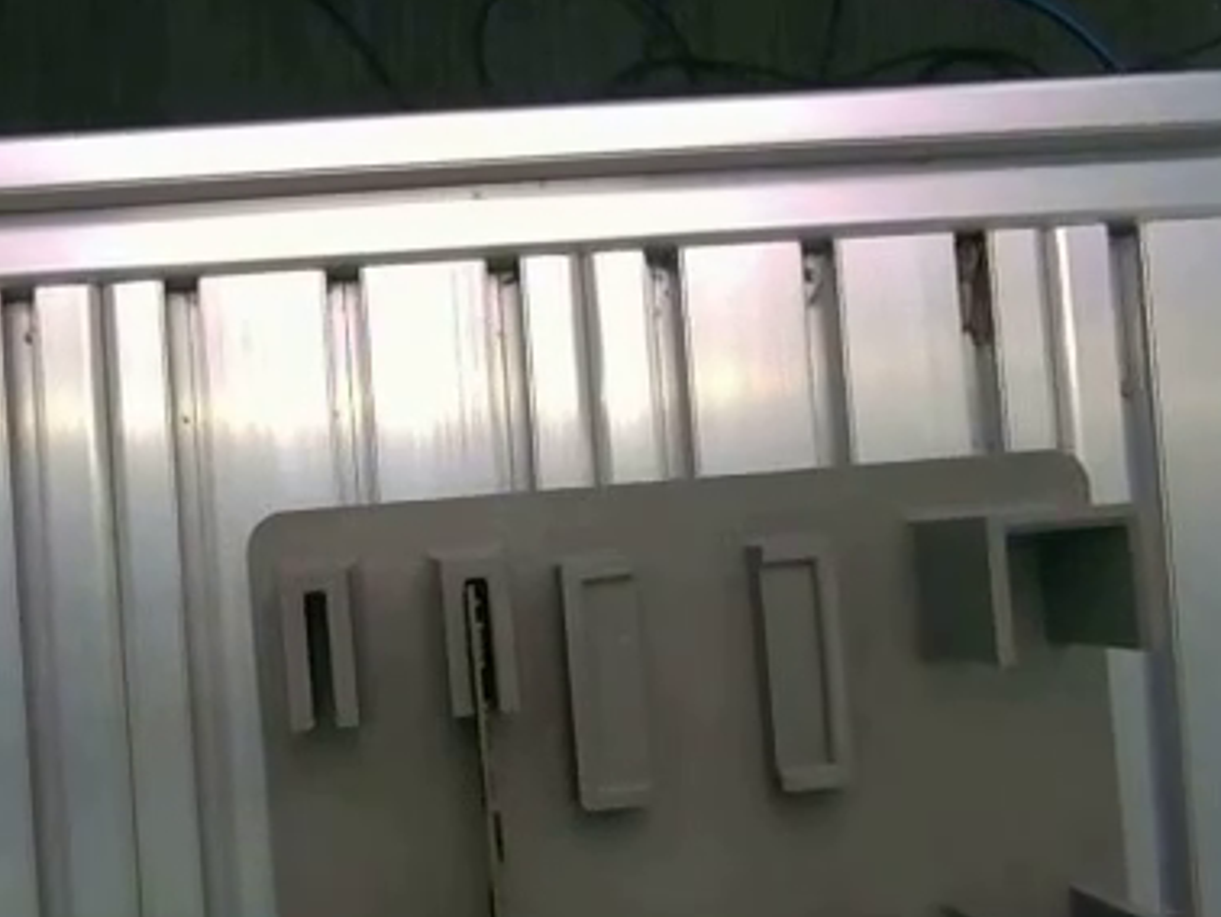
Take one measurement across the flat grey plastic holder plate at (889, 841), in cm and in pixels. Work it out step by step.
Actual span: about 20.6 cm
Edges: (278, 906), (1118, 832)
Span in the image = sqrt((1118 - 278)^2 + (906 - 832)^2) = 843 px
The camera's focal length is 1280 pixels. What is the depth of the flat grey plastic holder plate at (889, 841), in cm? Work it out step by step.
Depth = focal length * actual span / span in the image = 1280 * 20.6 / 843 = 31.3 cm
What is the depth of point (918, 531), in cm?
30.8
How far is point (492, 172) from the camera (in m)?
0.321
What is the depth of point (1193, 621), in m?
0.321
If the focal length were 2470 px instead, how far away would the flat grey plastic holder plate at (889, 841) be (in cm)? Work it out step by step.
Depth = focal length * actual span / span in the image = 2470 * 20.6 / 843 = 60.4 cm
